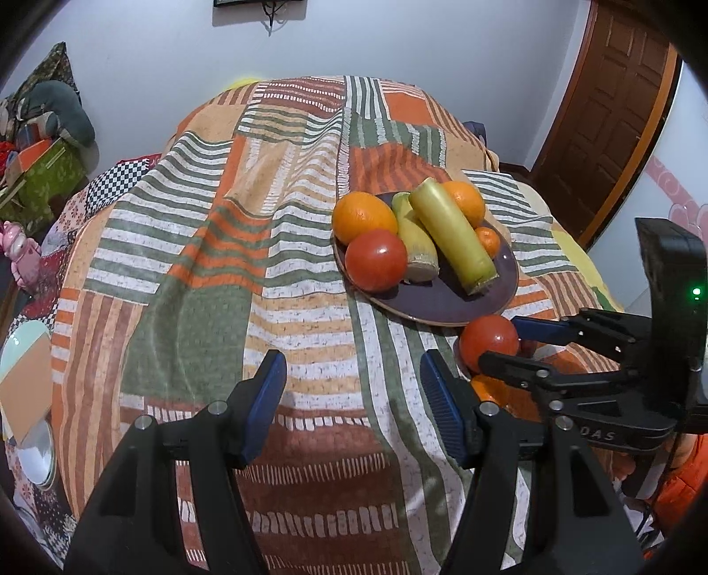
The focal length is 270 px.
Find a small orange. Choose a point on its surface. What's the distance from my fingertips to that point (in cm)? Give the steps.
Where the fingertips would meet: pixel (354, 356), depth ≈ 13.1 cm
Small orange: pixel (359, 212), depth ≈ 22.9 cm
Ahead = object depth - fingertip depth = 22.9 - 13.1 = 9.8 cm
Right of the fingertips ≈ 0.4 cm
Down from the fingertips ≈ -9.8 cm
Straight-line distance = √(ahead² + right² + down²) = √(9.8² + 0.4² + (-9.8)²) = 13.9 cm
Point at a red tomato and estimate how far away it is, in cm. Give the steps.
Pixel: (377, 256)
Edge pixels: (346, 271), (406, 251)
Span in pixels = √((406 - 346)² + (271 - 251)²) = 63 px
Real span ≈ 4.9 cm
Distance = focal length × real span / span in pixels = 270 × 4.9 / 63 = 21.0 cm
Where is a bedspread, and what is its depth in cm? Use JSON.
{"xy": [210, 266], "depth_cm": 22.3}
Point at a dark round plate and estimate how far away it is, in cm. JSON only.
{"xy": [438, 302], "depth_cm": 23.4}
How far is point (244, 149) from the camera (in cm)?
35.9
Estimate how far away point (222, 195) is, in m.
0.305
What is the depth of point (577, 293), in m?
0.270
